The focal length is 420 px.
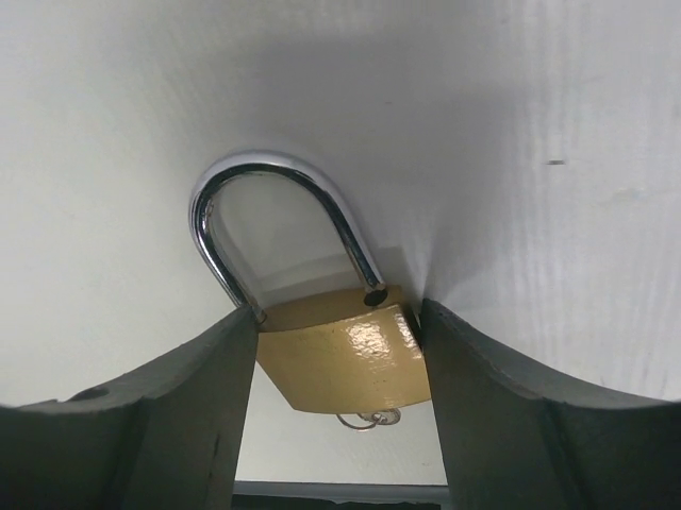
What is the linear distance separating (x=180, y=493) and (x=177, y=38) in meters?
0.11

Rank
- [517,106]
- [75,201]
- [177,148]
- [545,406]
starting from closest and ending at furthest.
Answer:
[545,406]
[517,106]
[177,148]
[75,201]

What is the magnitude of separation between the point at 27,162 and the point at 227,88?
82mm

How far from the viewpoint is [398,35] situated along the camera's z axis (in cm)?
9.8

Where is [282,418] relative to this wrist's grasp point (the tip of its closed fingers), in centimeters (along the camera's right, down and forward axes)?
(-2.9, 6.3, 6.2)

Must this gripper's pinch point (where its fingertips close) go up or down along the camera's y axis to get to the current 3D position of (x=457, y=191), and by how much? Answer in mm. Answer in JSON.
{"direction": "up", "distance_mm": 37}

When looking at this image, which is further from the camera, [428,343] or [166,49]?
[428,343]

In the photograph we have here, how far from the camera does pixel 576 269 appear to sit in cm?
12.8

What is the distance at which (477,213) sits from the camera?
122mm

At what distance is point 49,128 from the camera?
130mm

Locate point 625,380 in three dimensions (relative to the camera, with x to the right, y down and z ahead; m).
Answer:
(0.106, 0.045, 0.154)

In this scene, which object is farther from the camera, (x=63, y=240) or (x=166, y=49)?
(x=63, y=240)

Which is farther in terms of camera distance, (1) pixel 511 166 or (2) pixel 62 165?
(2) pixel 62 165

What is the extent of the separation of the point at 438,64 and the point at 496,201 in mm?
42

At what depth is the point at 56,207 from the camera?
150 millimetres

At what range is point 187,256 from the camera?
15.4 centimetres

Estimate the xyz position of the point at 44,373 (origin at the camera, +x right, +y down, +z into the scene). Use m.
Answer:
(-0.164, 0.063, 0.227)

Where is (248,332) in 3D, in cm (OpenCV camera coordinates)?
(-3.0, 2.3, 13.3)

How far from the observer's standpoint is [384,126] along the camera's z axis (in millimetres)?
112

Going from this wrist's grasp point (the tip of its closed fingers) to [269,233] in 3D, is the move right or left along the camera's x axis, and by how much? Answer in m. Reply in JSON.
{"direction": "left", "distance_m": 0.023}

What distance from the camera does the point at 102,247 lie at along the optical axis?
159 millimetres

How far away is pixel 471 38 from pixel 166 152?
0.09 m

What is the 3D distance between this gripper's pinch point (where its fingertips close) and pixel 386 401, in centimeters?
4.2

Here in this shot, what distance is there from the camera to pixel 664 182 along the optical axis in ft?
0.35

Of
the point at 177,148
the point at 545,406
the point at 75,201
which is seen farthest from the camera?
the point at 75,201

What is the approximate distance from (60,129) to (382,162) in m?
0.10
